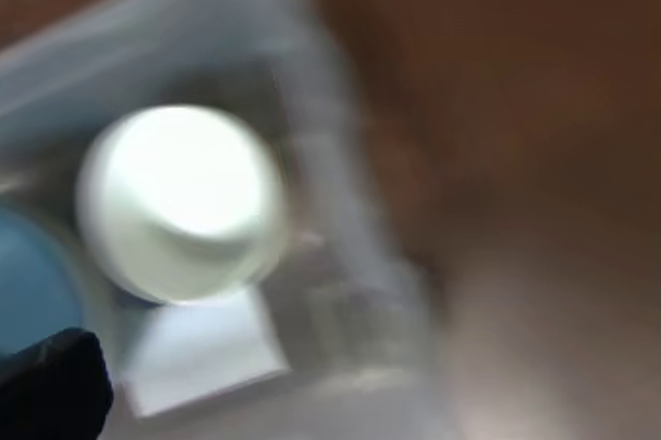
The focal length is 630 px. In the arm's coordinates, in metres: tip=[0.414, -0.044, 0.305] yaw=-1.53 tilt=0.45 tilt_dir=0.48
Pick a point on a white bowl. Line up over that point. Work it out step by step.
White bowl: pixel (181, 198)
Going straight down, the gripper lands at: (496, 203)
Error right in the picture ≈ -0.209 m
Error up in the picture ≈ 0.000 m
Picture right, in the arm's axes = (cos(yaw), sin(yaw)) = (cos(-1.53), sin(-1.53)) = (0.041, -0.999)
Picture up, in the arm's axes = (-sin(yaw), cos(yaw)) = (0.999, 0.041)
Move = error right × picture right + error up × picture up = -0.209 × (0.041, -0.999) + 0.000 × (0.999, 0.041) = (-0.009, 0.209) m
New position = tip + move = (0.414, -0.044) + (-0.009, 0.209) = (0.405, 0.165) m
Length of the move = √((-0.009)² + 0.209²) = 0.209 m
Lined up to begin with (within 0.02 m)? 0.209 ≥ 0.02, so no
